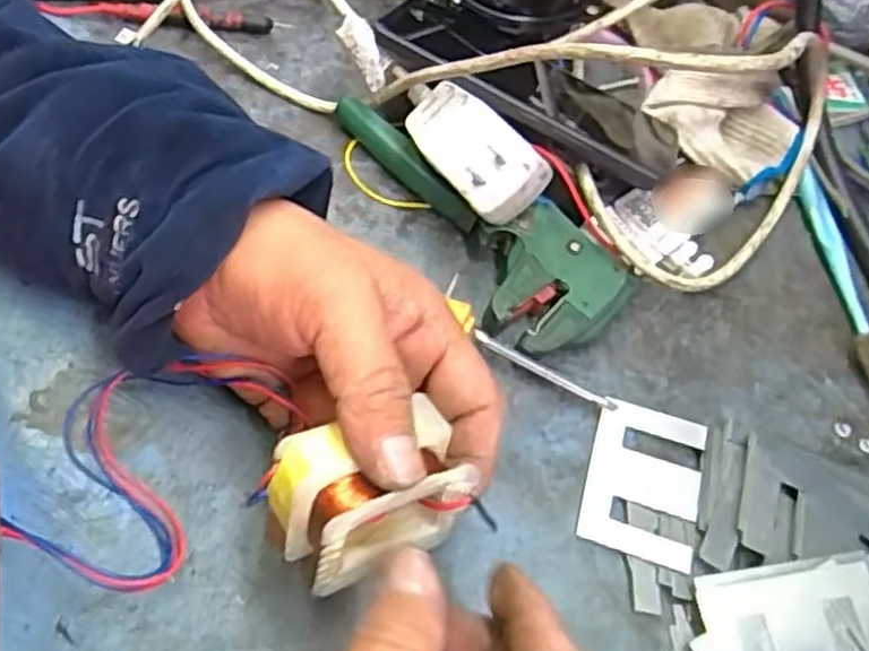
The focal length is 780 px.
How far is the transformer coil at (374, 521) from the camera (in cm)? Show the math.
Edge pixels: (282, 557), (472, 466)
Physical size across the view ≈ 6.9 cm
Size in the image = sqrt((472 - 282)^2 + (557 - 466)^2) = 211 px
Depth = focal length * physical size / size in the image = 780 * 6.9 / 211 = 25.5 cm
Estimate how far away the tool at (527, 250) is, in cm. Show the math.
Edge pixels: (337, 105), (599, 333)
Physical size across the view ≈ 17.5 cm
Size in the image = sqrt((599 - 337)^2 + (333 - 105)^2) = 347 px
Depth = focal length * physical size / size in the image = 780 * 17.5 / 347 = 39.3 cm
